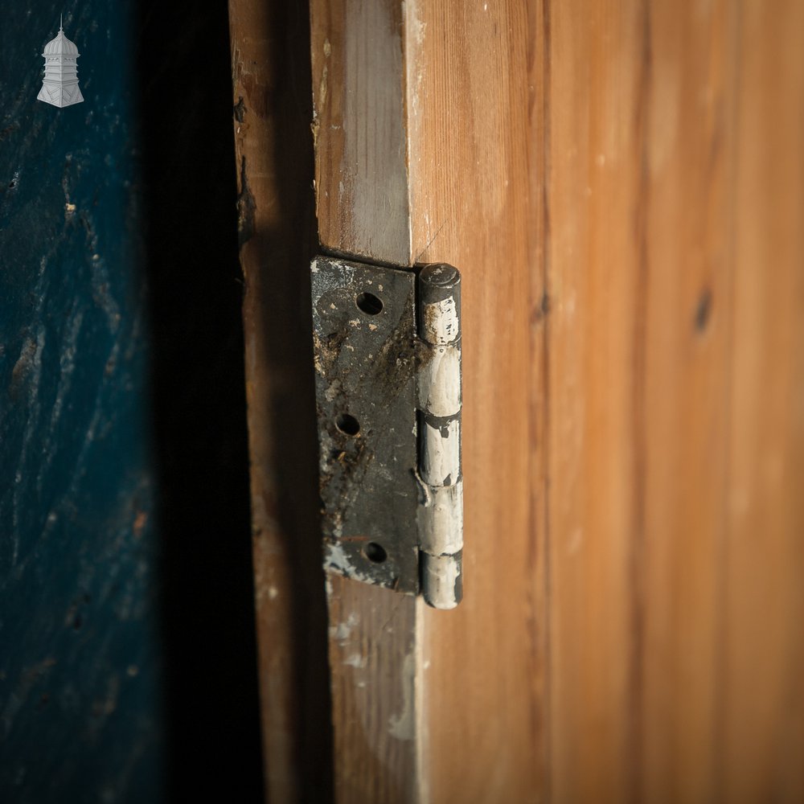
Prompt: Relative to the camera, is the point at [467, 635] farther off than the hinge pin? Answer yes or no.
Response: Yes.

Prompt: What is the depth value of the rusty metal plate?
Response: 30.9 centimetres.

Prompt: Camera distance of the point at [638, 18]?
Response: 38.7 centimetres.

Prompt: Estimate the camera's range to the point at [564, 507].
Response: 39.8 centimetres.

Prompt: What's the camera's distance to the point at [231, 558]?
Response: 38.2 centimetres.

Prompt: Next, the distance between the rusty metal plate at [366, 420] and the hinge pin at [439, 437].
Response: 1.8 centimetres.

